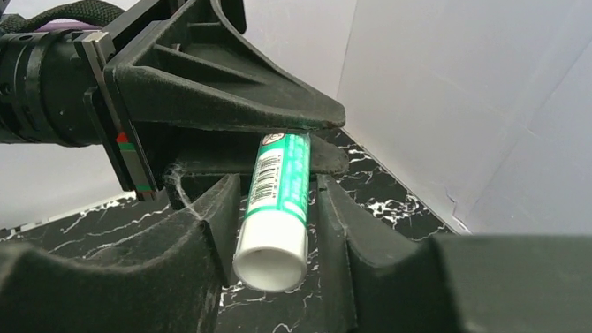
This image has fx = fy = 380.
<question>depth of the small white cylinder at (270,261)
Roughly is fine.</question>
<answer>The picture puts the small white cylinder at (270,261) at a depth of 4 inches.</answer>
